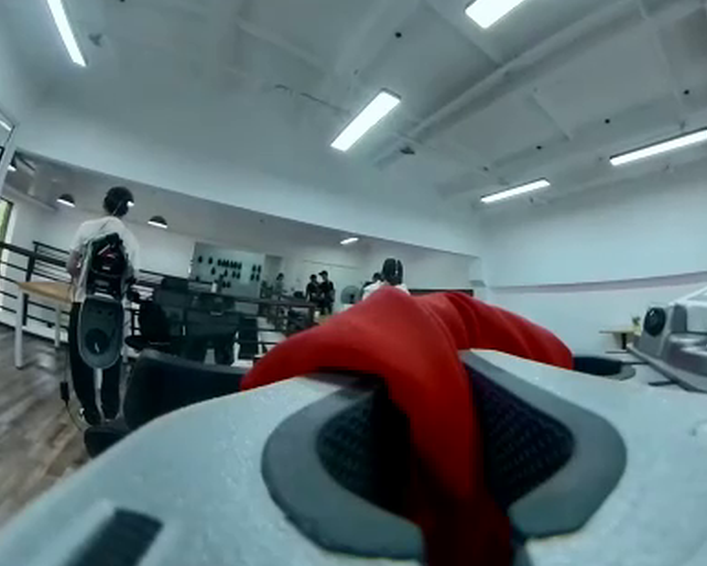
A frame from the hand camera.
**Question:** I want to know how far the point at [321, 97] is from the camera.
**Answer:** about 324.8 centimetres

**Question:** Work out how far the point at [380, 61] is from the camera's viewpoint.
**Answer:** about 247.7 centimetres

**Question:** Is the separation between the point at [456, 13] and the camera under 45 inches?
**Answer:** nope

